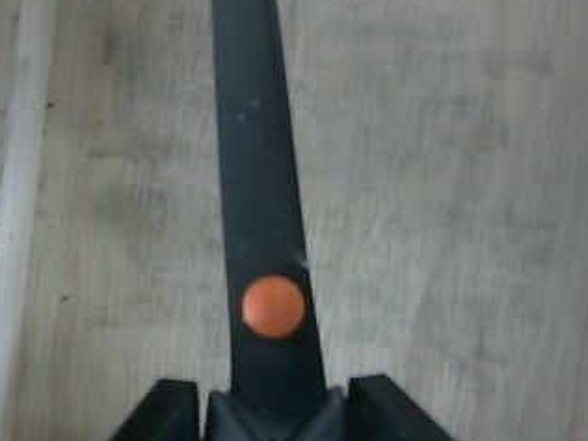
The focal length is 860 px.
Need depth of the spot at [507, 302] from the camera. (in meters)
Roughly 0.246 m.
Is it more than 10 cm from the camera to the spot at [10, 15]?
yes
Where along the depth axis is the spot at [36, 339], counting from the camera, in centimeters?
The spot at [36, 339] sits about 23.9 cm away.
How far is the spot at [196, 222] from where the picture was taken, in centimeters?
Looks like 23.8 cm.
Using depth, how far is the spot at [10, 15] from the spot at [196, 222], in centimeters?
It comes to 7.6 cm.
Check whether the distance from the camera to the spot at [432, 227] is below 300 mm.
yes
